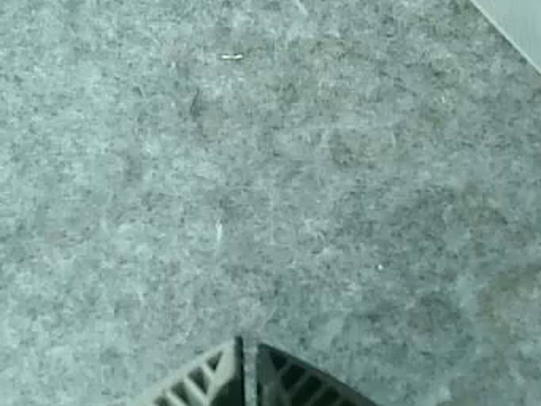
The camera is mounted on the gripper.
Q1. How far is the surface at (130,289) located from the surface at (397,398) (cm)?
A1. 6.3

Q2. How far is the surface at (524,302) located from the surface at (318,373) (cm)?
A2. 6.2

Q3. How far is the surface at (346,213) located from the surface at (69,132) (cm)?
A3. 6.8

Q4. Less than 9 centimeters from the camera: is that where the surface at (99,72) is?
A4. No

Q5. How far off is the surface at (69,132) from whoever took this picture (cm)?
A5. 17.3

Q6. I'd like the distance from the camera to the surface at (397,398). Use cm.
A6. 15.1

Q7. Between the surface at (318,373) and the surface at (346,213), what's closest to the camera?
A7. surface at (318,373)

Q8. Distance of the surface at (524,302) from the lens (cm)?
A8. 15.9

